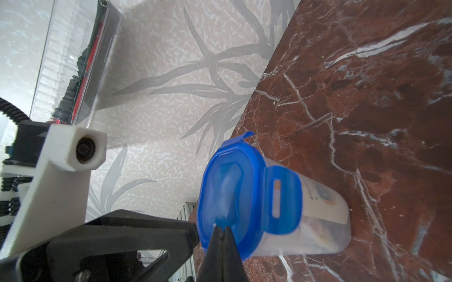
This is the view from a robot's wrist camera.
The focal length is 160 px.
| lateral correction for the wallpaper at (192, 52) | left |
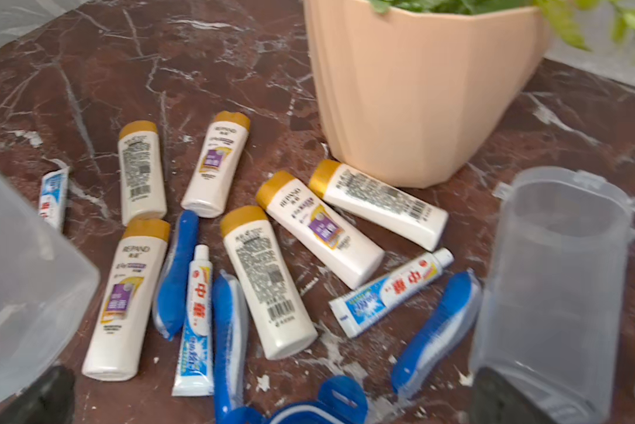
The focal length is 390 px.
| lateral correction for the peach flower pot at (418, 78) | right |
